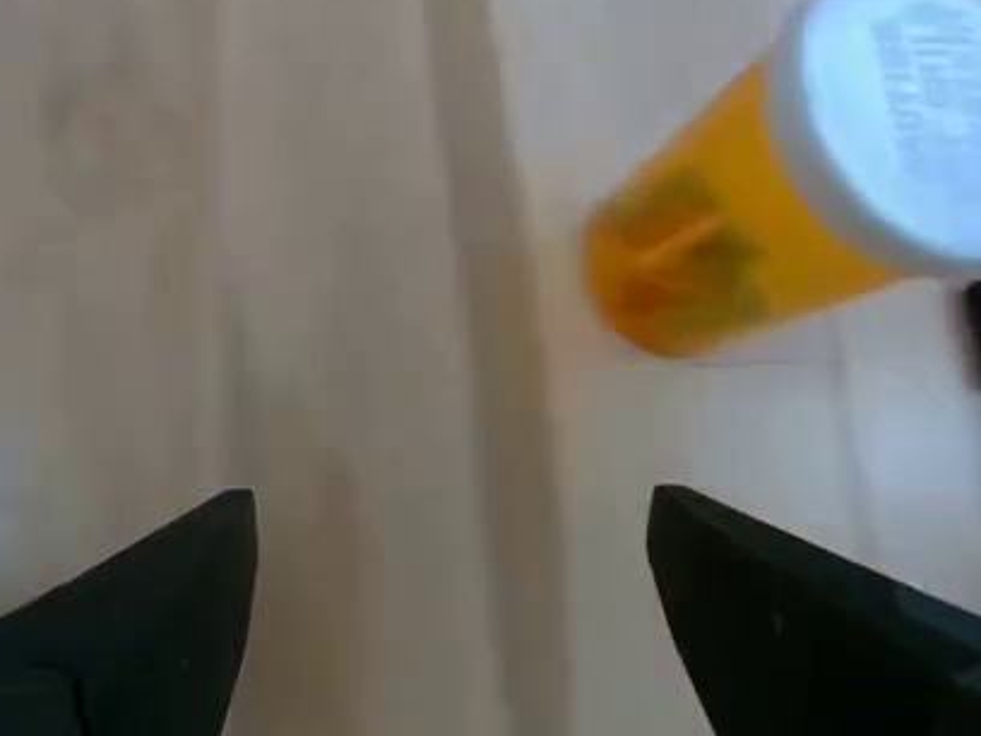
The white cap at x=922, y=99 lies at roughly 9.9 cm from the camera.
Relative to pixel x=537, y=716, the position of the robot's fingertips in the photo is higher.
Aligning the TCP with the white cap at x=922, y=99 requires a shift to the right.
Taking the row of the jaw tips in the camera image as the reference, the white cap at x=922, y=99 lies above it.
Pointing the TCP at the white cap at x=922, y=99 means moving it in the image up.
